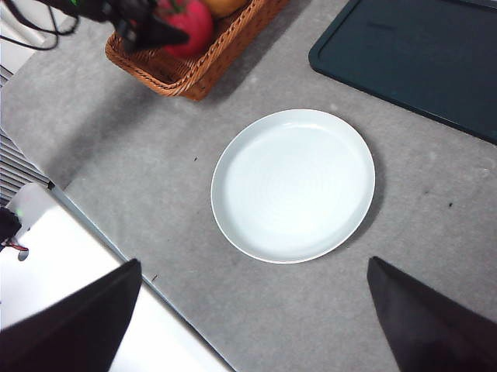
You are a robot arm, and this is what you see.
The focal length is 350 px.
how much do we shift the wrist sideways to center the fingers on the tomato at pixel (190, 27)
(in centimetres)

left: 8.4cm

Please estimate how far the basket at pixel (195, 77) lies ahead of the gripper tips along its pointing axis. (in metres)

0.349m

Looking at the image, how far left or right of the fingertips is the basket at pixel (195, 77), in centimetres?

left: 7.4cm

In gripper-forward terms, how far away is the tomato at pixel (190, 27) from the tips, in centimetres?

40.2cm

